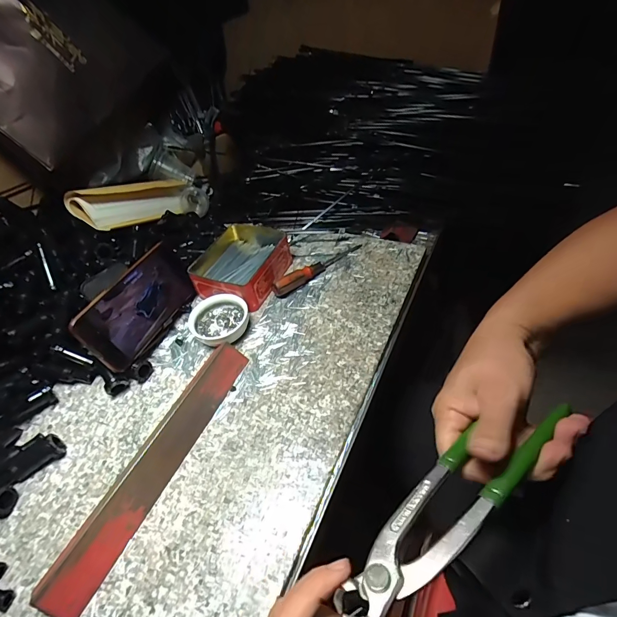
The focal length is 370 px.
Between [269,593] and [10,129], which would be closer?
[269,593]

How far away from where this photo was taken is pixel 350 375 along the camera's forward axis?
40.2 cm

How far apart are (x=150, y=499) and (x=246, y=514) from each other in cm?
9.2

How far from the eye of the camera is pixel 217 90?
0.80 meters

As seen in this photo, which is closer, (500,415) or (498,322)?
(500,415)

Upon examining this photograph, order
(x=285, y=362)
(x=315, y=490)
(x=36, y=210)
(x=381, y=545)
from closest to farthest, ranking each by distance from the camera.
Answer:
(x=381, y=545)
(x=315, y=490)
(x=285, y=362)
(x=36, y=210)

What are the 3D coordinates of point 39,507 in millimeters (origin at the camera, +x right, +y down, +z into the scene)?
(-254, 188, 349)

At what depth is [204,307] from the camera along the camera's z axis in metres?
0.48

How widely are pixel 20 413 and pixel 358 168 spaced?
55.2 cm

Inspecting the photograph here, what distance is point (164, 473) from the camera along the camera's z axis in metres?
0.35

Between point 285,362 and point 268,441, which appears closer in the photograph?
point 268,441

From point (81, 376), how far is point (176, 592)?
0.881 ft

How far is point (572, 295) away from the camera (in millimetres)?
289

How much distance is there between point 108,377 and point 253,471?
8.12 inches

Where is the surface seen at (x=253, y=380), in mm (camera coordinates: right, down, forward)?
(-61, 81, 414)

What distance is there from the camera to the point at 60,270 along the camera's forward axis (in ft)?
1.57

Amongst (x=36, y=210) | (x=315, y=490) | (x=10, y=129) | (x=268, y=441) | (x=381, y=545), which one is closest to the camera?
(x=381, y=545)

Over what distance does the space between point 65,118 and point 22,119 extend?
0.06 meters

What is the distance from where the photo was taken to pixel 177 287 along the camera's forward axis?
19.73 inches

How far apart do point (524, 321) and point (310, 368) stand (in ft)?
0.71

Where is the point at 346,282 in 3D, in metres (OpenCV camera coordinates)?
(0.053, -0.036, 0.508)

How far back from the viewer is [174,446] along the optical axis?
0.36m

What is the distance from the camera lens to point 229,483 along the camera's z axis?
1.113 ft
